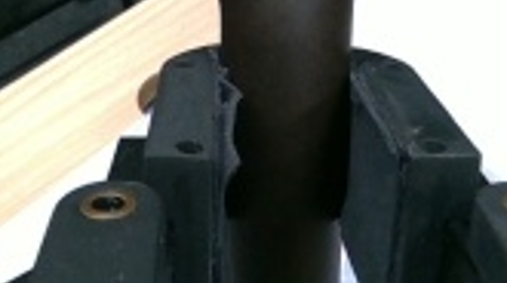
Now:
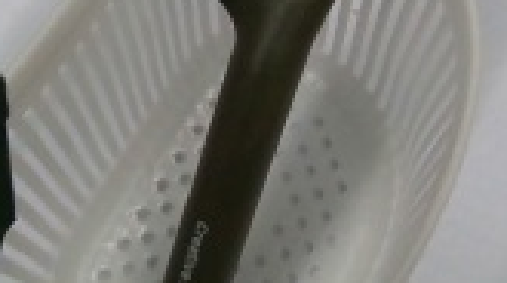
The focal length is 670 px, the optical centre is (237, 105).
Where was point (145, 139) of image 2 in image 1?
out of view
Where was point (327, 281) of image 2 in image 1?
out of view
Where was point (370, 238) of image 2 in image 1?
out of view
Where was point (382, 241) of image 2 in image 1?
out of view
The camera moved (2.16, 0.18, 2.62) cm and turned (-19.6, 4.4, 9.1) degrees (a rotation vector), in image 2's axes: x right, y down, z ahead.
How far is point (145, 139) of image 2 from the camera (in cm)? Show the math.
Match in image 1: out of view, so can't triangulate
Depth by eye ≈ 22.4 cm
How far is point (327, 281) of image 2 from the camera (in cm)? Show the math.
Match in image 1: out of view, so can't triangulate
Depth by eye ≈ 21.2 cm
